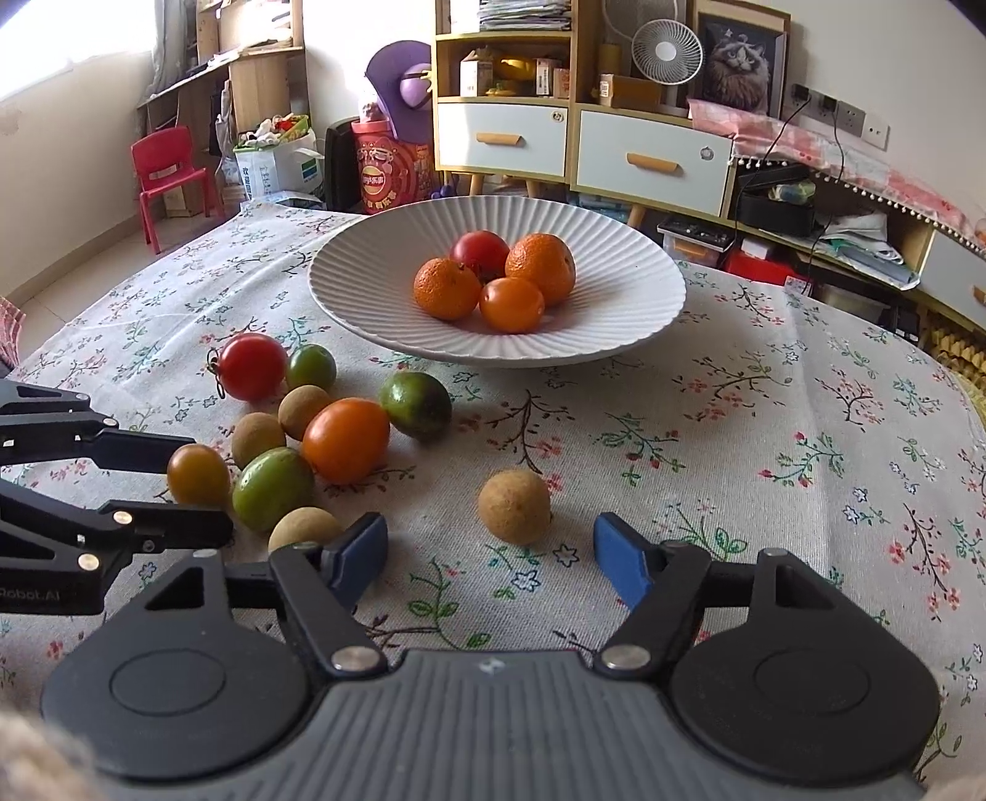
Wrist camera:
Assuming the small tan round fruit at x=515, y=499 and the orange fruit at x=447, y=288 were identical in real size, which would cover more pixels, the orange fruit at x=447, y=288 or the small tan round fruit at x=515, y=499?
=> the small tan round fruit
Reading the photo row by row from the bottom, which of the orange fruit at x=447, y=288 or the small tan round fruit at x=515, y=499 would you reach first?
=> the small tan round fruit
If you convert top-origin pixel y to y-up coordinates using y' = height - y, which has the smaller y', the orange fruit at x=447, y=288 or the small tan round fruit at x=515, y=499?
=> the small tan round fruit
